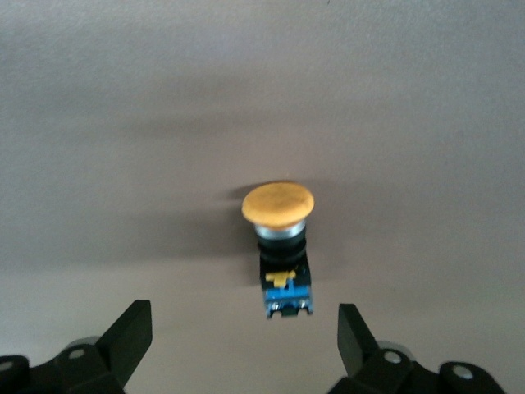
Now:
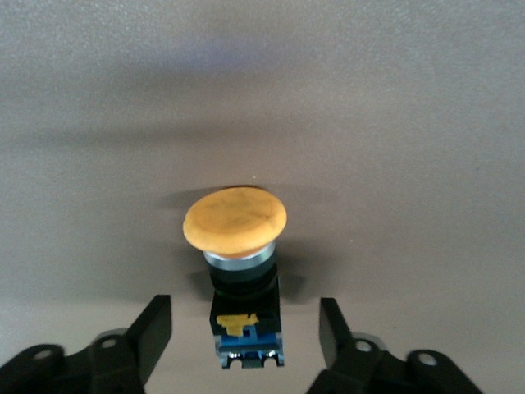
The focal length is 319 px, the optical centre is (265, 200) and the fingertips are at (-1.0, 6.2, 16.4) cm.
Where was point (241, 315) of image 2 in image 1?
[284, 271]
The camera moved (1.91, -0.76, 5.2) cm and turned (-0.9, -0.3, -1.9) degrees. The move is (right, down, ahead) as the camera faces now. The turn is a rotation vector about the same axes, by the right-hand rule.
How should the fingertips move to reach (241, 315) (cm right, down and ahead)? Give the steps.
Match in image 1: (284, 271)
Lens distortion: small
Without the rotation = (284, 271) rotated by (0.9, 0.3, 1.9) degrees = (283, 266)
Disparity in y = 266 - 315 = -49 px
Pixels from centre = 266 - 200 = 66 px
Depth = (focal length × move down - pixels from centre × move ahead) / disparity = (319 × (-0.76) - 66 × 5.2) / (-49) = (-242.44 - 343.2) / (-49) = -585.64 / (-49) = 12.0 cm
Right of the camera = (x - centre x) × depth / focal length = (241 - 265) × 12.0 / 319 = -0.9 cm
Down from the camera = (y - centre y) × depth / focal length = (315 - 200) × 12.0 / 319 = 4.3 cm
From the fingertips = (right, down, depth) - fingertips = (-0.9, 4.3, 12.0) - (-1.0, 6.2, 16.4) = (0.1, -1.9, -4.4) cm
Would closing now pinch that exact spot? no
